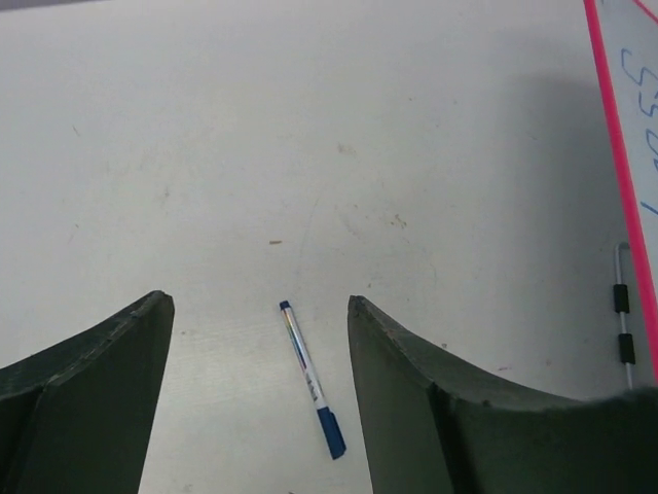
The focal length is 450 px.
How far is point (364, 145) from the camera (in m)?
0.480
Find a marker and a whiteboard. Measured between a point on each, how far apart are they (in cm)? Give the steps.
Marker: at (327, 417), depth ~ 38.3 cm
Whiteboard: at (654, 76), depth ~ 35.4 cm
Difference across the image ~ 38.4 cm
Depth difference = 38.3 - 35.4 = 2.9 cm
Total distance = sqrt(difference across the image**2 + depth difference**2) = sqrt(38.4**2 + 2.9**2) = 38.5 cm
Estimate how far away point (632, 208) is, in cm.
26.1
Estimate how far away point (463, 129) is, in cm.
48.6
